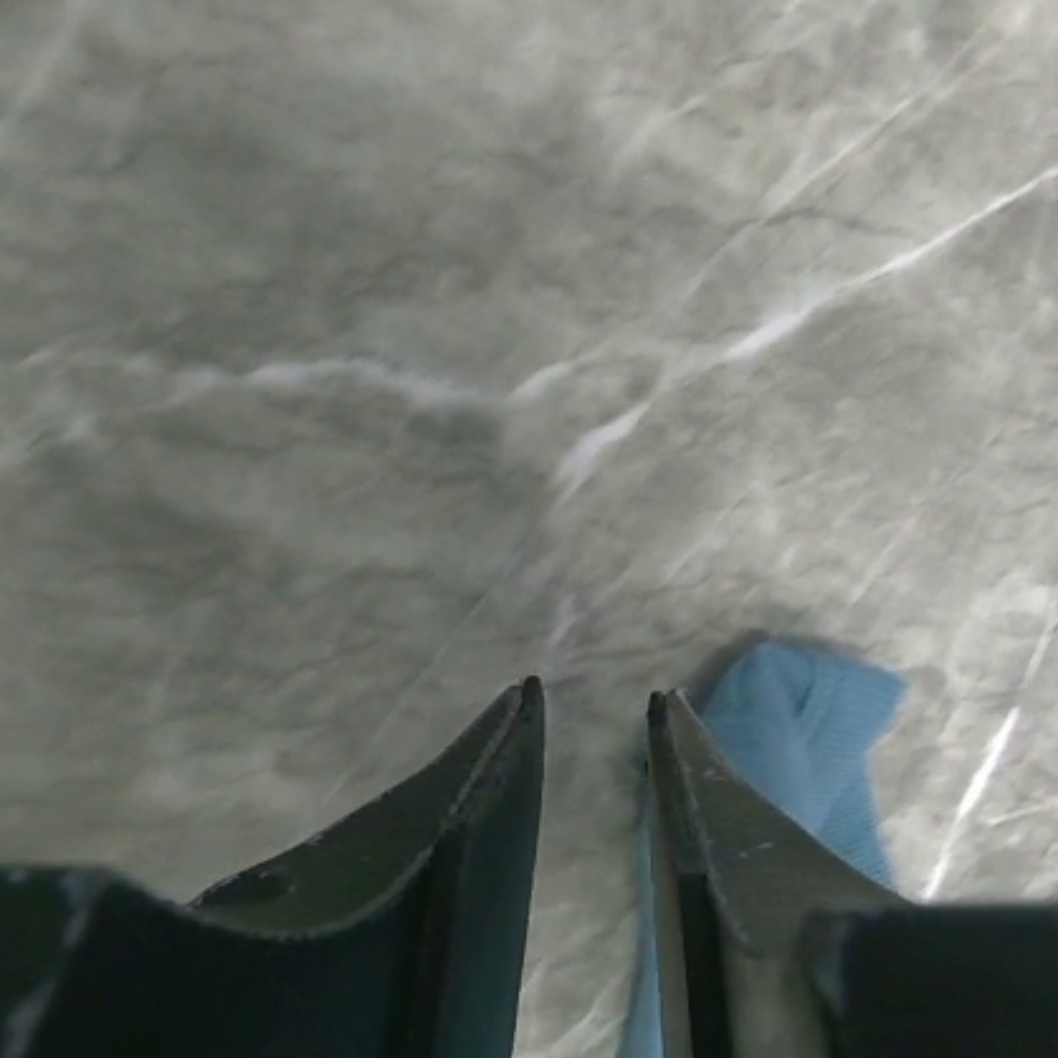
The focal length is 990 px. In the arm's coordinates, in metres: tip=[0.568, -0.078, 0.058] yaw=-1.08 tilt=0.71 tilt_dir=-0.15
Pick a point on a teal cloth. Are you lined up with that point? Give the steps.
Teal cloth: at (798, 715)
Spot straight below the gripper: (509, 629)
Error right in the image: about 0.058 m
Error up in the image: about -0.024 m
Image right, in the arm's axes = (cos(yaw), sin(yaw)) = (cos(-1.08), sin(-1.08)) = (0.471, -0.882)
Image up, in the arm's axes = (-sin(yaw), cos(yaw)) = (0.882, 0.471)
Move = error right * image right + error up * image up = 0.058 * (0.471, -0.882) + (-0.024) * (0.882, 0.471) = (0.006, -0.062) m
Target = tip + move = (0.568, -0.078) + (0.006, -0.062) = (0.574, -0.140) m
Distance to move = sqrt(0.006^2 + (-0.062)^2) = 0.062 m
Lined up (within 0.02 m)? 0.062 >= 0.02, so no
